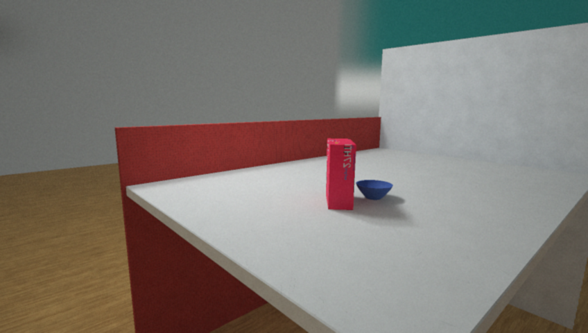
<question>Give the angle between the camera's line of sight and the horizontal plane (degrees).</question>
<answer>~11 deg</answer>
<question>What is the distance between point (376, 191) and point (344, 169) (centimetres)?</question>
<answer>~13.0 centimeters</answer>
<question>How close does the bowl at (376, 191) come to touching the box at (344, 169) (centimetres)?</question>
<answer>~1.9 centimeters</answer>
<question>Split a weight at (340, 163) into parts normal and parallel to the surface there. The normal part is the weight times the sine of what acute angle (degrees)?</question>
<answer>~0 deg</answer>
